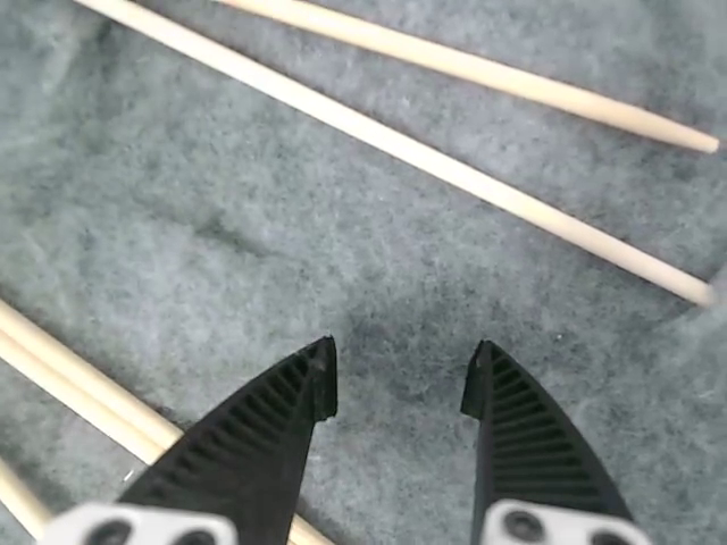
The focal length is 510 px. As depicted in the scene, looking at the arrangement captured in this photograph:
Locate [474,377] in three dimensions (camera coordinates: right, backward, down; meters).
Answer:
(0.023, -0.116, 0.024)

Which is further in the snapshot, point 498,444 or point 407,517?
point 407,517

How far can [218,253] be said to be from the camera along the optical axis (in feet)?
0.439

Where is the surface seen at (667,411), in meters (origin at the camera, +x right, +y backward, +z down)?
(0.076, -0.134, 0.036)

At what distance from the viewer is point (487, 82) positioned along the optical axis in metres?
0.132

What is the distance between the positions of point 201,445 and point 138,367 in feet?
0.183

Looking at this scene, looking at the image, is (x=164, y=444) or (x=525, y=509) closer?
(x=525, y=509)

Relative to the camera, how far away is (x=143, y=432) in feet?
0.434

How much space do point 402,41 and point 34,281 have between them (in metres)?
0.114

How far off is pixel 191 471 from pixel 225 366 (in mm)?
52

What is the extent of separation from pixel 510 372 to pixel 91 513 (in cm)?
8.1

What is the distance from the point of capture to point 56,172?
5.24 inches

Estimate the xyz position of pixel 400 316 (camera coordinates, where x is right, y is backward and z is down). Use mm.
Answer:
(7, -135, 11)

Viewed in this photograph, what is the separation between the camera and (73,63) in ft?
0.434

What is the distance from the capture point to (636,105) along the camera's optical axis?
13.3 cm

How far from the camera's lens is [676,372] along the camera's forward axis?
0.134m

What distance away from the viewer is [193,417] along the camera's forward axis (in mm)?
135

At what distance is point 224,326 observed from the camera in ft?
0.440

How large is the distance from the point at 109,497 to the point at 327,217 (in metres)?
0.094

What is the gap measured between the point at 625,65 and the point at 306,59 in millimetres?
82

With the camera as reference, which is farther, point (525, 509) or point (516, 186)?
point (516, 186)
